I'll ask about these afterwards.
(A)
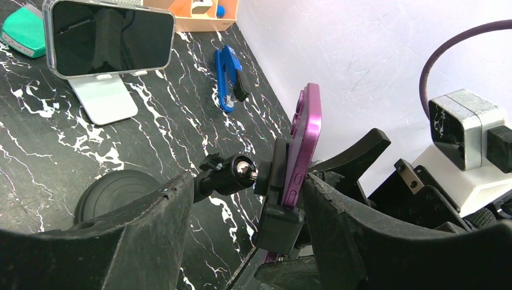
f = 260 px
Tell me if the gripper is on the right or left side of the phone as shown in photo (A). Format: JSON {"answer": "right"}
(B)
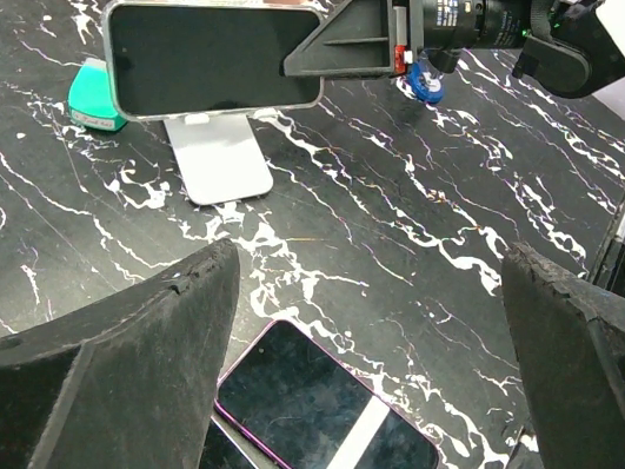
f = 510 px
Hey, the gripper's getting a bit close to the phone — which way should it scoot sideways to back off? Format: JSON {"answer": "right"}
